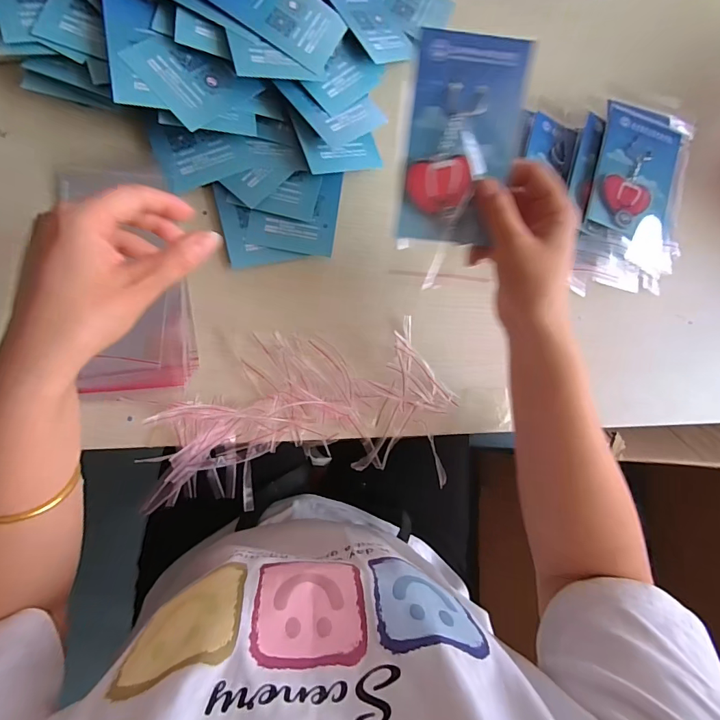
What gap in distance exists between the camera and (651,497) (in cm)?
96.2

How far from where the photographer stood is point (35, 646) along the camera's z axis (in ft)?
0.835

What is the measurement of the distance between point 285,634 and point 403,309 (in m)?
0.272

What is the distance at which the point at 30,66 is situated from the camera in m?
0.343

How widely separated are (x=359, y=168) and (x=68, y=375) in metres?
0.305

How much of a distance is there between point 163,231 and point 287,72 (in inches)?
7.41

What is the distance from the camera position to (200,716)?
0.188 metres

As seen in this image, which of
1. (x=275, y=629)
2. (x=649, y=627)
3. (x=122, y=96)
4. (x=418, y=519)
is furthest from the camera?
(x=418, y=519)

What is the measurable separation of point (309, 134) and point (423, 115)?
13.3cm

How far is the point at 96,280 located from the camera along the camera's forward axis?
232 mm

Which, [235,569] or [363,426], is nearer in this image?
[235,569]

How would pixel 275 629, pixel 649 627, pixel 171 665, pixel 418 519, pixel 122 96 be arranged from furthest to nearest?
pixel 418 519
pixel 122 96
pixel 649 627
pixel 275 629
pixel 171 665

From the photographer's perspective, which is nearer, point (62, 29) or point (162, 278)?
point (162, 278)

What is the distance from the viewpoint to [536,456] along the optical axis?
0.335 meters

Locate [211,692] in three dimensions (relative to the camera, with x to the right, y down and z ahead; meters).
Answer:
(-0.070, 0.156, 0.196)

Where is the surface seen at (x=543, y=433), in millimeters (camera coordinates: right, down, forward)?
(143, 58, 325)

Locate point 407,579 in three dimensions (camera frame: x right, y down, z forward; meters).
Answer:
(0.030, 0.138, 0.262)

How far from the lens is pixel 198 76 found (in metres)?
0.352

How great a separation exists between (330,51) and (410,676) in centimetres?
48.1

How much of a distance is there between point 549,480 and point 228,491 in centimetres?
26.5

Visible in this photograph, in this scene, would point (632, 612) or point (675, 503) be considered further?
point (675, 503)

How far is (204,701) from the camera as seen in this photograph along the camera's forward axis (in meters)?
0.192

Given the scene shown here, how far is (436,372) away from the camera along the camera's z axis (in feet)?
1.310
